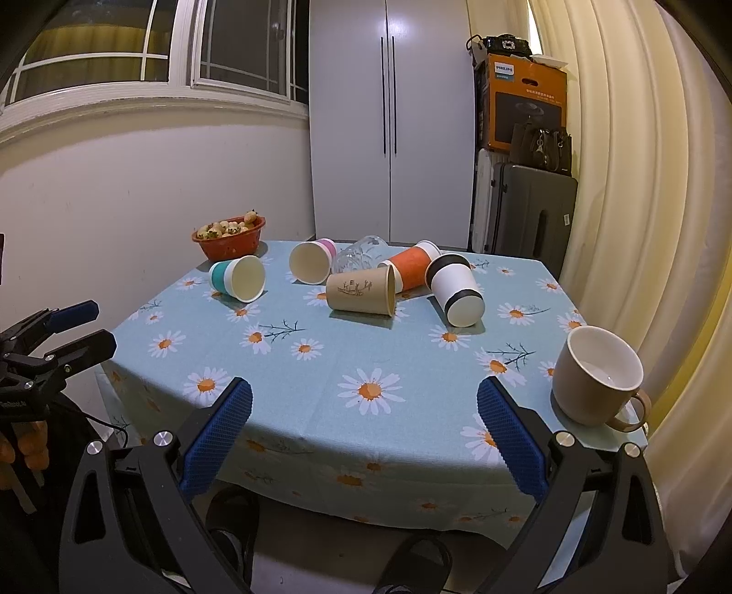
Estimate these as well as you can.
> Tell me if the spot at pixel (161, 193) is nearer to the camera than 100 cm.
yep
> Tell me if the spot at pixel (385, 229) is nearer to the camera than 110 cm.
nope
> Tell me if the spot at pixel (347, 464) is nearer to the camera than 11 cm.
nope
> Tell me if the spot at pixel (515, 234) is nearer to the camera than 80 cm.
nope
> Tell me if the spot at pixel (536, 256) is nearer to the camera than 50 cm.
nope
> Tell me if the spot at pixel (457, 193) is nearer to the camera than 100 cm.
nope
